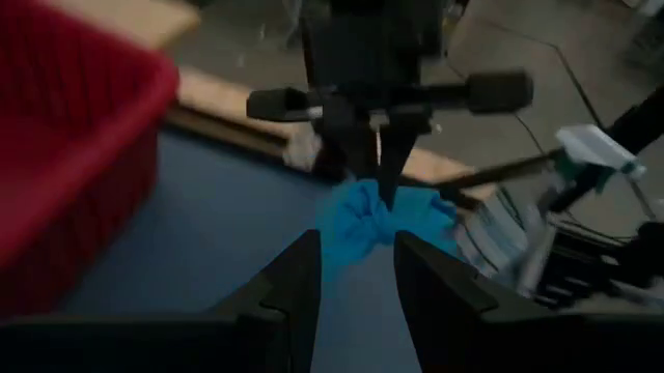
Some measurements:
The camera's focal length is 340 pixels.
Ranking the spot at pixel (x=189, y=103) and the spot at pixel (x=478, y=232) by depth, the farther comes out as the spot at pixel (x=189, y=103).
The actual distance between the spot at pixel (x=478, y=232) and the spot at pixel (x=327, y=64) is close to 46.9 cm.
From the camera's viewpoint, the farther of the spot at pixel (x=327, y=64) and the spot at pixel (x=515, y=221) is the spot at pixel (x=515, y=221).
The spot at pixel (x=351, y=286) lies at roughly 50.1 cm from the camera.
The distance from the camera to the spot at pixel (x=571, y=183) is 44.5 cm.
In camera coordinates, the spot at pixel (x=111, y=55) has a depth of 43.5 cm.
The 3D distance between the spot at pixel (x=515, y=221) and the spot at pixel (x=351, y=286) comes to 26.2 cm.
